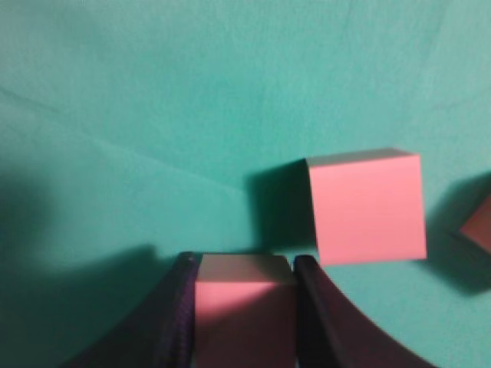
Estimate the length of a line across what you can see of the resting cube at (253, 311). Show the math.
True span ≈ 2.9 cm
Edges: (196, 311), (294, 311)
Apparent span = 294 − 196 = 98 px
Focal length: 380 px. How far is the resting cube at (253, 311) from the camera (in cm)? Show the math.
Distance = focal length × true span ÷ apparent span = 380 × 2.9 ÷ 98 = 11.2 cm
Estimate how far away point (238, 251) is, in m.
0.147
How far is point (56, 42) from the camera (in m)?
0.143
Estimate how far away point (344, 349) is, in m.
0.071
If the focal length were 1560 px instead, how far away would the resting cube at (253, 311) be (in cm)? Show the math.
Distance = focal length × true span ÷ apparent span = 1560 × 2.9 ÷ 98 = 46.2 cm
